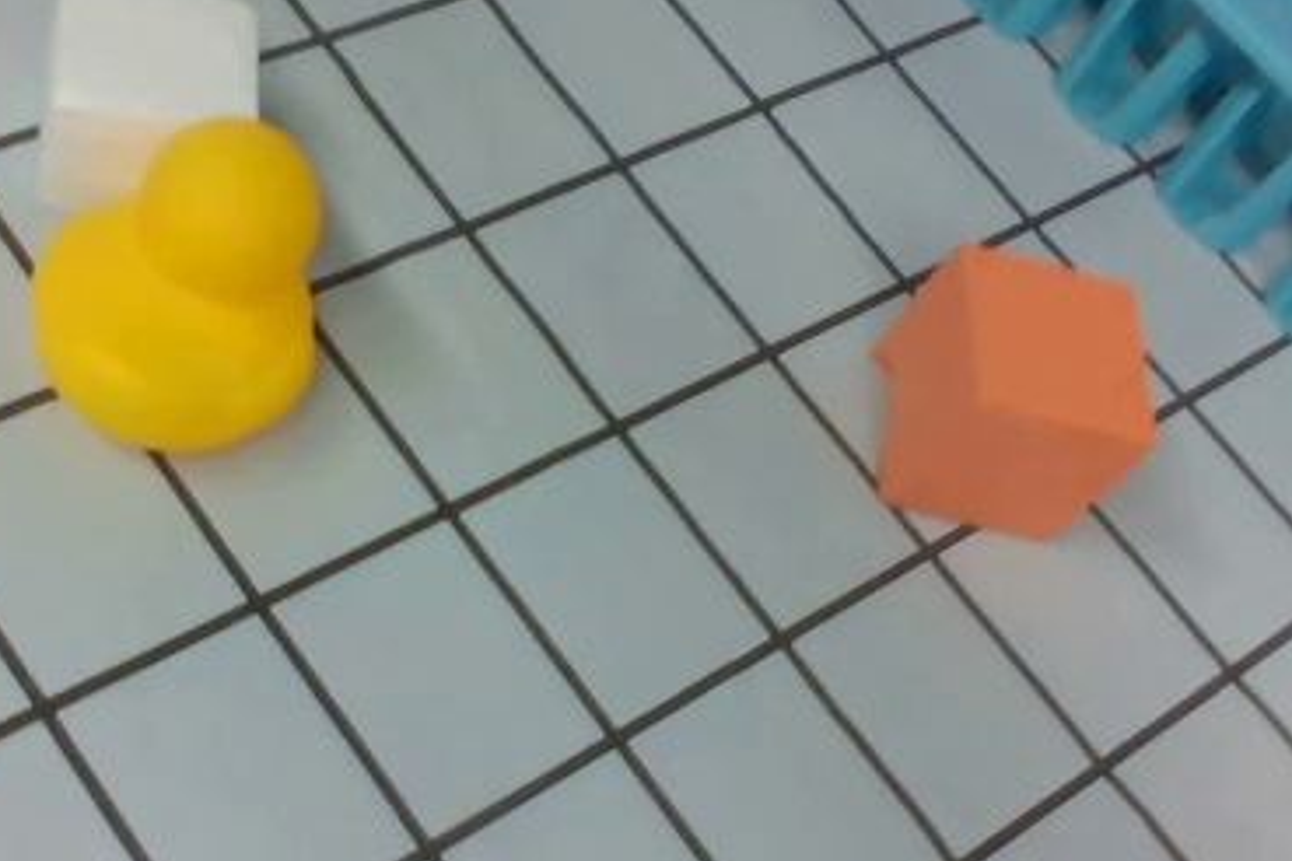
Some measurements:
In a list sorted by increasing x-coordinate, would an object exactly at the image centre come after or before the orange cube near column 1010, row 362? Before.
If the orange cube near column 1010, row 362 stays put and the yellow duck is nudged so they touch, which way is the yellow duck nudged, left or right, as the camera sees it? Right.
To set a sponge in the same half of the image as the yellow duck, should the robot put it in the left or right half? Left.
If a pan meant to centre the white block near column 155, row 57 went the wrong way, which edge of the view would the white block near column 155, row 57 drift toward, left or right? Left.
